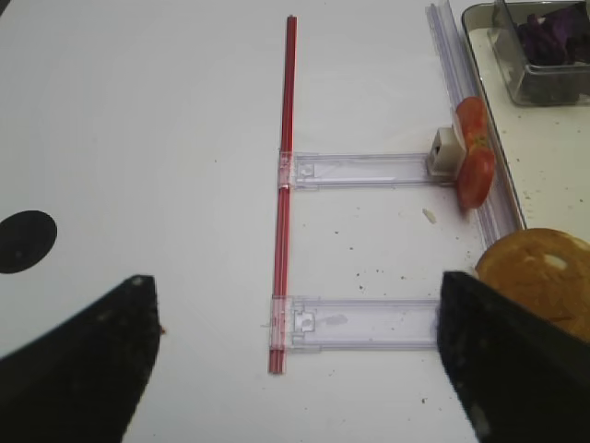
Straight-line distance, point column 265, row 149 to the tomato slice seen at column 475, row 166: 18.7 centimeters.
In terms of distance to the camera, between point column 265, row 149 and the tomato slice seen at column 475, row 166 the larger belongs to point column 265, row 149.
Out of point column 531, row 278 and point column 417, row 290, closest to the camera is point column 531, row 278.
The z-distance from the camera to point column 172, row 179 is 41.4 centimeters.
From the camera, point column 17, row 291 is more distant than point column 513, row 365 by 27.9 centimeters.
